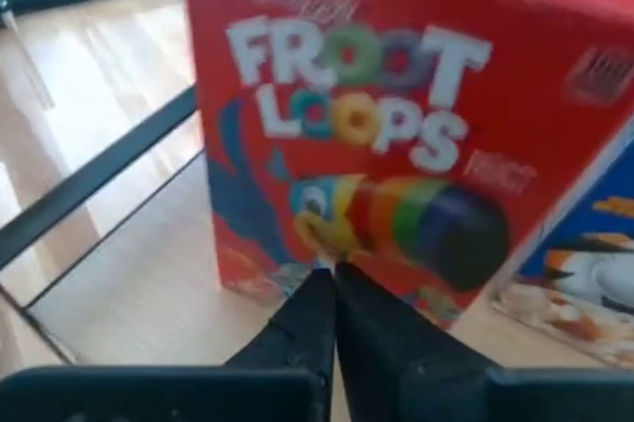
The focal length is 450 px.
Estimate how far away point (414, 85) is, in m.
0.065
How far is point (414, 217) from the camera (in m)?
0.083
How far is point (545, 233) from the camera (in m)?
0.131
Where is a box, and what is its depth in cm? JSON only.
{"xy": [425, 81], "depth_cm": 6.4}
